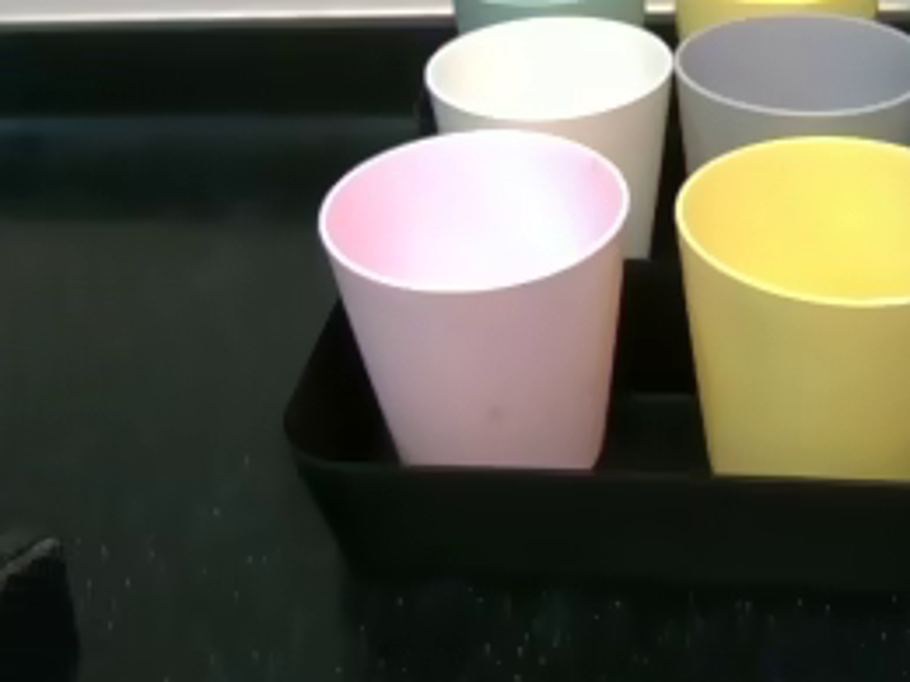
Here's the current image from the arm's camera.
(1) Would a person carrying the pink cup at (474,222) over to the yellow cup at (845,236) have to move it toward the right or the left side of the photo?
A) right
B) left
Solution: A
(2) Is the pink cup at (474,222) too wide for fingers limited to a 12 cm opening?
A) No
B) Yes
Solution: A
